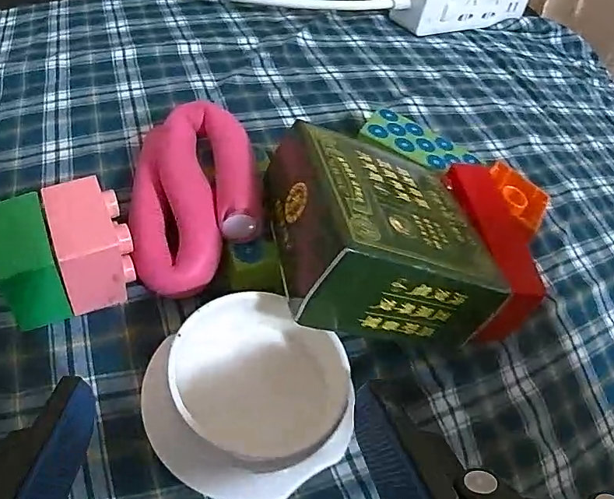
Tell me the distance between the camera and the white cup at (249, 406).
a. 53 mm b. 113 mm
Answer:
b
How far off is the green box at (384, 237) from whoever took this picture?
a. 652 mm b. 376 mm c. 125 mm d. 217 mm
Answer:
c
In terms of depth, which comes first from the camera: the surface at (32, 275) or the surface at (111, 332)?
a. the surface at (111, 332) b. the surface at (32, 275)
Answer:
b
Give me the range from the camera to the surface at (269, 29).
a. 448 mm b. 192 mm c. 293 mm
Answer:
c
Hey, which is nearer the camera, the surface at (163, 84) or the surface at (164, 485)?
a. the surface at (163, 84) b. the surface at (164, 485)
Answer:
b
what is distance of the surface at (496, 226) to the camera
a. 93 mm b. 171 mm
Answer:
b
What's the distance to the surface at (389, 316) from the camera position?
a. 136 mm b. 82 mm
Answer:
a
